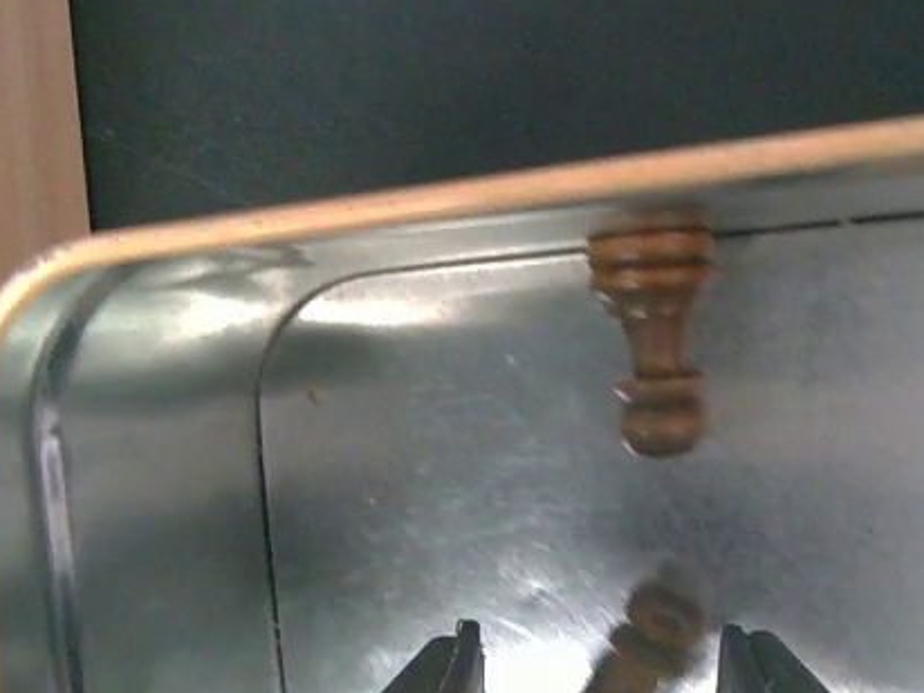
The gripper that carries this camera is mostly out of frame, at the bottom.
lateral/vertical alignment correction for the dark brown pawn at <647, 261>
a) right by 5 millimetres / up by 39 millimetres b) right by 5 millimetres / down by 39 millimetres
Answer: a
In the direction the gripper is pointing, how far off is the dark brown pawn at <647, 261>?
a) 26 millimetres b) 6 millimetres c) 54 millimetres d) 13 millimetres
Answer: a
